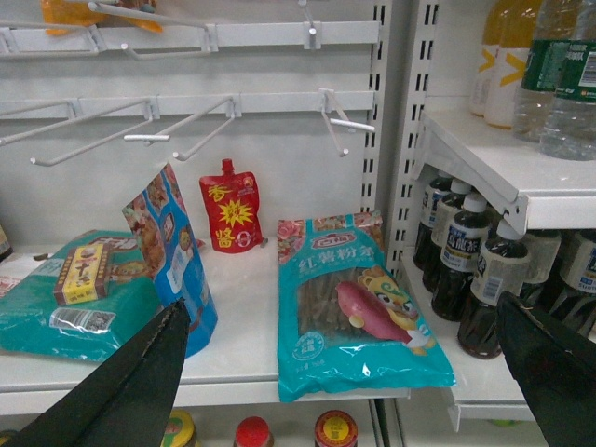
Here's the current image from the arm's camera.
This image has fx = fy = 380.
Question: So how far away from us is the point at x=201, y=298 in this picture in mm? Leave out the unit.
Answer: 506

Question: What distance separates the point at x=171, y=251 from the camera in mm? Leave out the unit.
Answer: 446

Question: Depth to the point at x=170, y=239, please. Use mm. Leave out the unit.
Answer: 450

Question: What's the camera depth reading for the point at x=80, y=422 in mm? Leave out the unit.
Answer: 61

